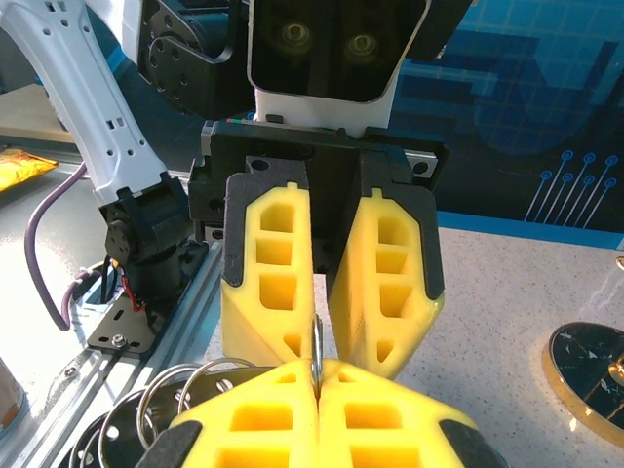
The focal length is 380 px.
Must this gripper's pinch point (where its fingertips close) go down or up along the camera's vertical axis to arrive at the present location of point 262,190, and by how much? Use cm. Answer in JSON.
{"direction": "up", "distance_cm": 4.9}

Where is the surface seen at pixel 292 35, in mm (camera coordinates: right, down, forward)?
(-6, -60, 112)

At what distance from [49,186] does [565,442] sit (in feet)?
2.682

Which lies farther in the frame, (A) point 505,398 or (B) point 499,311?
(B) point 499,311

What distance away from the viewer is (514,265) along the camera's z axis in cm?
58.9

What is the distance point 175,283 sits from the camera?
0.455m

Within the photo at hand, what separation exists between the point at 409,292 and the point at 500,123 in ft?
2.019

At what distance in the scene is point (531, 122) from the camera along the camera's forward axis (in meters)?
0.617

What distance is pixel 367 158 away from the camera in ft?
0.442

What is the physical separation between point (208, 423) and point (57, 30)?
389 millimetres

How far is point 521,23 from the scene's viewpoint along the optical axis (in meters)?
0.540

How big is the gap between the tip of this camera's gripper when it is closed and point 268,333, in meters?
0.018

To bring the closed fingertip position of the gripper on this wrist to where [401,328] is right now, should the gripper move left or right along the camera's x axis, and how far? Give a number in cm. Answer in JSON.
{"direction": "right", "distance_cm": 2.3}

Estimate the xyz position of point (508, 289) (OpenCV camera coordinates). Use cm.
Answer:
(27.8, 7.3, 54.2)

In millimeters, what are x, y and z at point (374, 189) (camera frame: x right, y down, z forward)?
(21, -16, 128)

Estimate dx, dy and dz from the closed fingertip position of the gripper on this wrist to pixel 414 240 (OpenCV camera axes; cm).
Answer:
(3.1, -3.4, 2.8)

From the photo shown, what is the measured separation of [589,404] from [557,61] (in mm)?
475

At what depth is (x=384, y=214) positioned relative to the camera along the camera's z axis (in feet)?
0.404

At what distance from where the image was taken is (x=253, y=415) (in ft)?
0.236

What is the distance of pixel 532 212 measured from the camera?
0.709 metres

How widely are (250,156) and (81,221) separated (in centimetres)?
56.8

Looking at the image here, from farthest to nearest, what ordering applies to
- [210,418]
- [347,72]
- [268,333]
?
[347,72] > [268,333] > [210,418]

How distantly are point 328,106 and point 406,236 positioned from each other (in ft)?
0.194

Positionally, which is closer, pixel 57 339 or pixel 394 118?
pixel 57 339

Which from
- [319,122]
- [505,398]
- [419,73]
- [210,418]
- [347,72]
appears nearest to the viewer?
[210,418]

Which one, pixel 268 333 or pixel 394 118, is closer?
pixel 268 333

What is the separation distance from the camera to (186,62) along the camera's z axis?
212mm
